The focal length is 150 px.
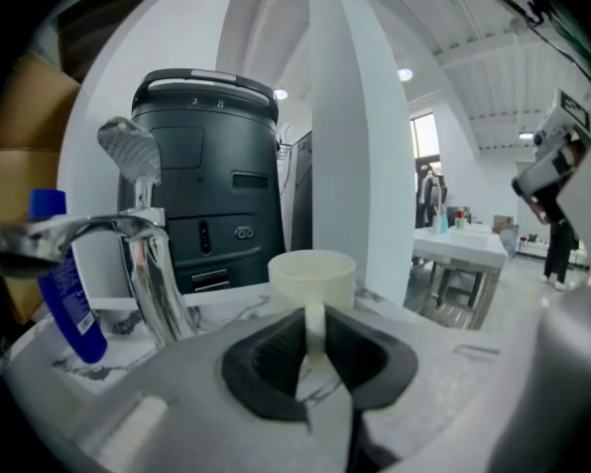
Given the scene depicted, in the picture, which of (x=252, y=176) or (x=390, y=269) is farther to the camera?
(x=252, y=176)

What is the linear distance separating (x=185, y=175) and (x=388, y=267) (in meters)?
0.565

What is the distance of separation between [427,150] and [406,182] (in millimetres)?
5880

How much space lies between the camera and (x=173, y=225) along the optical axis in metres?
0.341

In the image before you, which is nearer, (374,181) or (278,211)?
(374,181)

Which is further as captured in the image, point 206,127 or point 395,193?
point 206,127

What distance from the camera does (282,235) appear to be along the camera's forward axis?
1.781ft

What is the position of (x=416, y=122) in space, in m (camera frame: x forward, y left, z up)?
(3.529, -4.252, 4.114)

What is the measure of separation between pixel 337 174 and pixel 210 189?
13.26 inches

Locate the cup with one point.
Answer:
(311,277)

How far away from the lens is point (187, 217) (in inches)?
14.02

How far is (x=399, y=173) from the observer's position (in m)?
0.283

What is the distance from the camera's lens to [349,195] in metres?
0.301

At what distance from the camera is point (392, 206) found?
28.5 centimetres

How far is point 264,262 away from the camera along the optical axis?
0.479 meters

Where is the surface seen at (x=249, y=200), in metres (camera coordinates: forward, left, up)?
(0.436, 0.139, 0.107)

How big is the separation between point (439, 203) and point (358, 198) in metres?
0.967

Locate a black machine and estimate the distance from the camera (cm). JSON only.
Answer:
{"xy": [209, 172], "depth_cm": 36.9}

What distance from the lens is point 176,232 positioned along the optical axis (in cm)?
34.6
